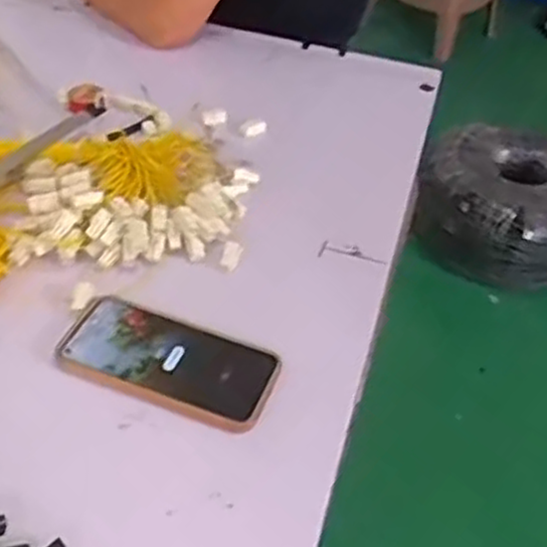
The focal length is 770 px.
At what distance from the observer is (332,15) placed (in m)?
1.217

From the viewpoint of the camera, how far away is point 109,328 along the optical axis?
2.031 feet

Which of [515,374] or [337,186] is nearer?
[337,186]

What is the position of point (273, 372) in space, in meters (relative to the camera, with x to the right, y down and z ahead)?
(0.000, 0.078, 0.612)

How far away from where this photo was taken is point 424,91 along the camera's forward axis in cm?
96.2

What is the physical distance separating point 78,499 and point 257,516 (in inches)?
4.67

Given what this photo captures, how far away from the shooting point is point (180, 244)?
2.293 ft

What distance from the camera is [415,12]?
243.8 centimetres

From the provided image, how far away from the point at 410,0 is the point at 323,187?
1601mm

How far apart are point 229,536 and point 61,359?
0.628 feet

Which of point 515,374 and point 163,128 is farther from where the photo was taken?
point 515,374

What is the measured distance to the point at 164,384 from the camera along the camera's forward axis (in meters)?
0.587

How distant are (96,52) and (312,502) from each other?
2.457ft

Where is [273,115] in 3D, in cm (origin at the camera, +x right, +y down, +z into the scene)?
(0.1, -21.5, 105.0)

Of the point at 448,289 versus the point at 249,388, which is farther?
the point at 448,289

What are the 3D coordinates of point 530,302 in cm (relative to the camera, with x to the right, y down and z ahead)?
(58.6, 6.7, 176.8)

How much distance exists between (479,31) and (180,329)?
216.4 cm

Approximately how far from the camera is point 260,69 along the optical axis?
1030 millimetres

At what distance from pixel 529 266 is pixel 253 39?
962 mm

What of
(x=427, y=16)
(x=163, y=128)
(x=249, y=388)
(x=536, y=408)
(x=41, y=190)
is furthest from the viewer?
(x=427, y=16)

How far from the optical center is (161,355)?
0.603m

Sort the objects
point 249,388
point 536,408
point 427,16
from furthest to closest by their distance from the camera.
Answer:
point 427,16 → point 536,408 → point 249,388

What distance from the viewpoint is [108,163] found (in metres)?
0.713
